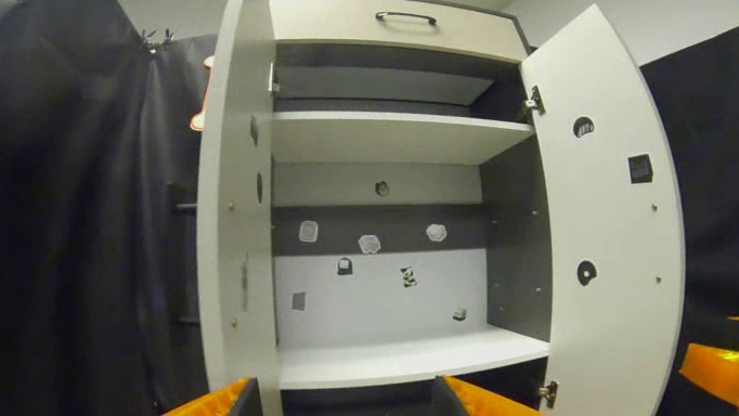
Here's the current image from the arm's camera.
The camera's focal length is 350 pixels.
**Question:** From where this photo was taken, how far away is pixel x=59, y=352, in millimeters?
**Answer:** around 370 mm

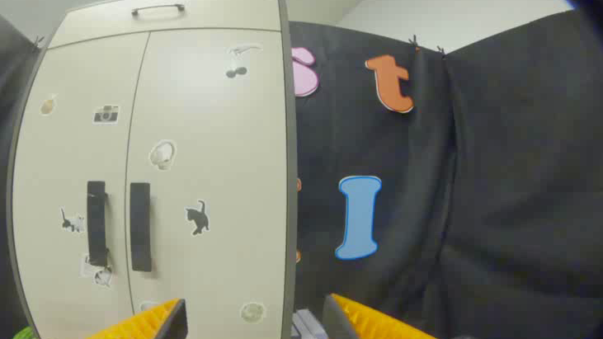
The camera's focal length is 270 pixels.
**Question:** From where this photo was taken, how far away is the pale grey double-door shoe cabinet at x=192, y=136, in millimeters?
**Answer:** around 391 mm

